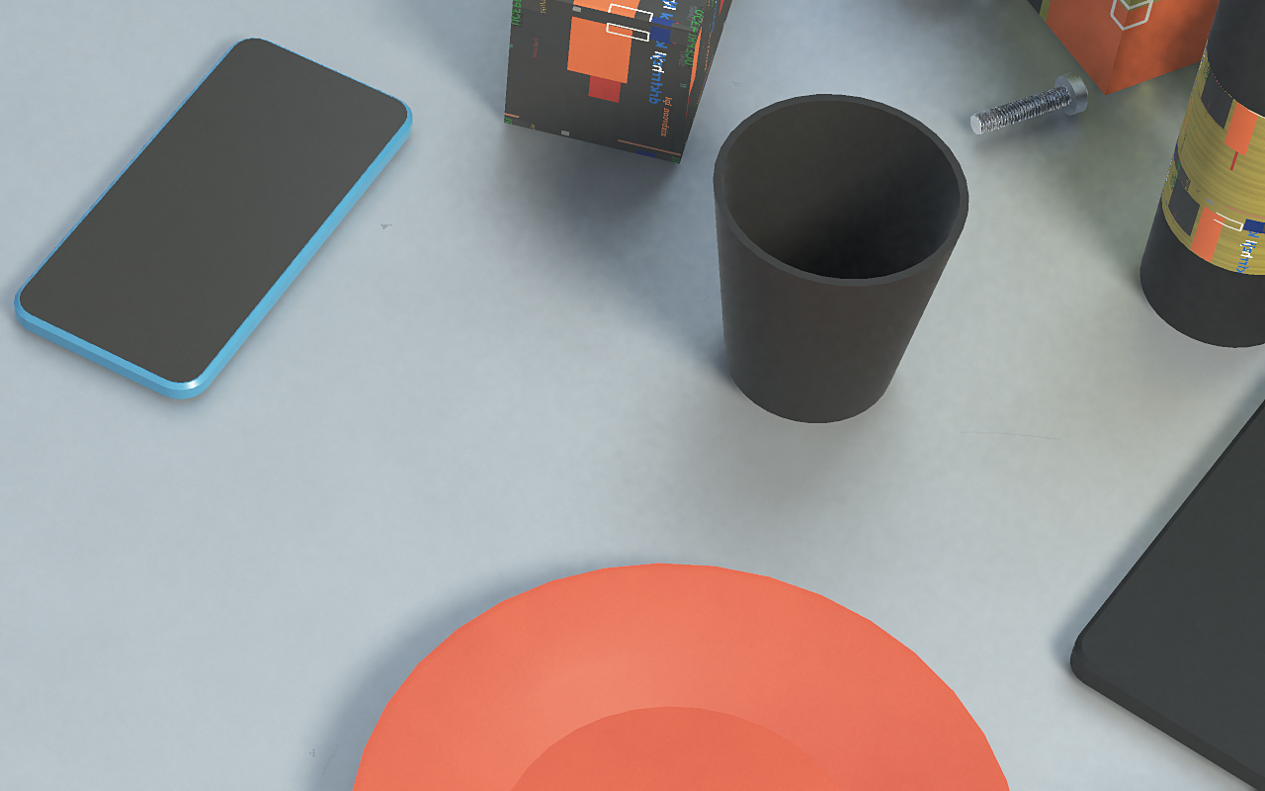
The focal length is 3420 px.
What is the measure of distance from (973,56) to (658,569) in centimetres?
28.8

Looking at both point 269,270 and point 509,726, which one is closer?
point 509,726

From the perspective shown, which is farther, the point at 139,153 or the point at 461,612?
the point at 139,153

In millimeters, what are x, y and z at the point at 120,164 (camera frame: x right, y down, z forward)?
(-184, -83, 1227)

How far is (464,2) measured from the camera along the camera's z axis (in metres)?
1.29

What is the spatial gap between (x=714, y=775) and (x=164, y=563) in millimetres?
195

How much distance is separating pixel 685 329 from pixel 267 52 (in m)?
0.19

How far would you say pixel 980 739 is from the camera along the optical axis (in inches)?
42.46

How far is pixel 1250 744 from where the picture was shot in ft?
3.59

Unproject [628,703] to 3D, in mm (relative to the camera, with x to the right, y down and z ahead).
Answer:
(-1, 99, 1095)

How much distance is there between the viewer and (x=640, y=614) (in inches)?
43.47

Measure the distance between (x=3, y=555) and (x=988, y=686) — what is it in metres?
0.33

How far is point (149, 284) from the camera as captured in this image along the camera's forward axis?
3.881ft

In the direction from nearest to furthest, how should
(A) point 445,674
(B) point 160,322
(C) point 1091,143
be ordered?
1. (A) point 445,674
2. (B) point 160,322
3. (C) point 1091,143

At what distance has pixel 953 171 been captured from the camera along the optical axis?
1137 millimetres

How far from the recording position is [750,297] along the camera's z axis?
113.0 centimetres

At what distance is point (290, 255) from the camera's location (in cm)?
119.6
